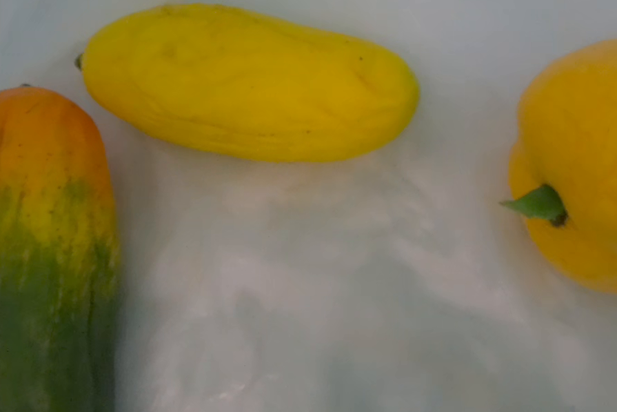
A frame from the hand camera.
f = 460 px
- Suppose the robot is aiming for the green-and-orange long fruit located at (14, 304) but is positioned above the yellow oblong fruit located at (250, 82) by mistake. To fix this, should it move left or right?
Options: left | right
- left
- A bar sliding in from the left side of the image would reach which one last, the green-and-orange long fruit located at (14, 304) or the yellow oblong fruit located at (250, 82)?
Options: the green-and-orange long fruit | the yellow oblong fruit
- the yellow oblong fruit
